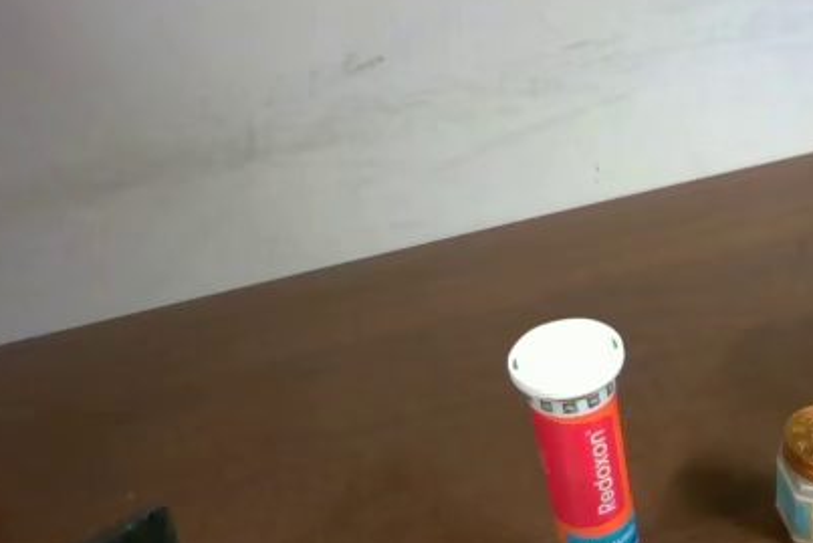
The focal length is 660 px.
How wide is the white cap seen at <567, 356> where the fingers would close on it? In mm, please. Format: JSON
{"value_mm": 32}
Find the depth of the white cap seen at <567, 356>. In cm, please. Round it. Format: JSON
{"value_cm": 18}
